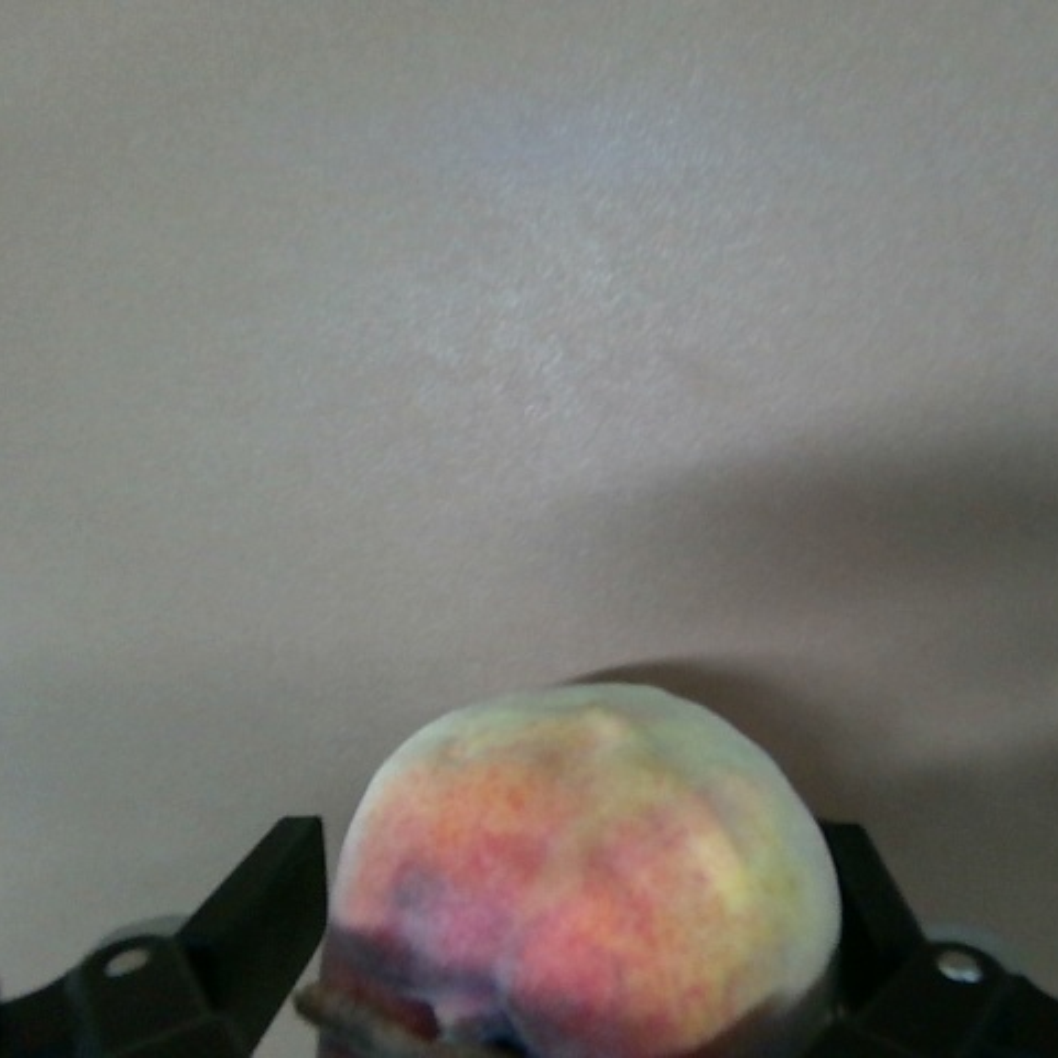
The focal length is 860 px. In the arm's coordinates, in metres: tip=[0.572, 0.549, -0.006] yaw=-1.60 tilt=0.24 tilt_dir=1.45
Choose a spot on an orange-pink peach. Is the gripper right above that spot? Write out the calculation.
Orange-pink peach: pixel (587, 871)
Going straight down, the gripper lands at: (579, 842)
Offset right in the image ≈ 0.016 m
Offset up in the image ≈ 0.021 m (measured parallel to the ground, though from here the point appears below the landing spot)
Image right, in the arm's axes = (cos(yaw), sin(yaw)) = (cos(-1.60), sin(-1.60)) = (-0.029, -1.000)
Image up, in the arm's axes = (-sin(yaw), cos(yaw)) = (1.000, -0.029)
Move = offset right × image right + offset up × image up = 0.016 × (-0.029, -1.000) + 0.021 × (1.000, -0.029) = (0.021, -0.017) m
Target = tip + move = (0.572, 0.549) + (0.021, -0.017) = (0.593, 0.532) m
Length of the move = √(0.021² + (-0.017)²) = 0.027 m
Lined up (within 0.02 m)? 0.027 ≥ 0.02, so no
